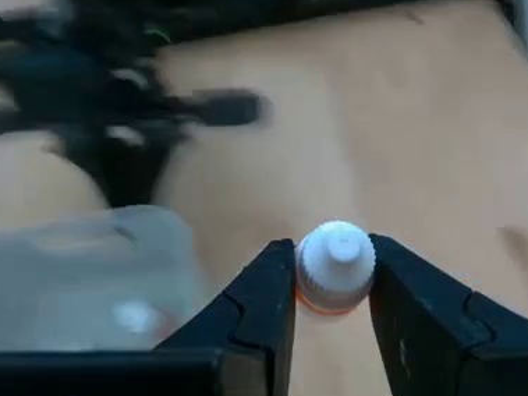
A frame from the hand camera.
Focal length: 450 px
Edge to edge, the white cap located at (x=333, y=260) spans 1.5 cm.
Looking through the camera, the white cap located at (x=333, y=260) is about 8.8 cm away.
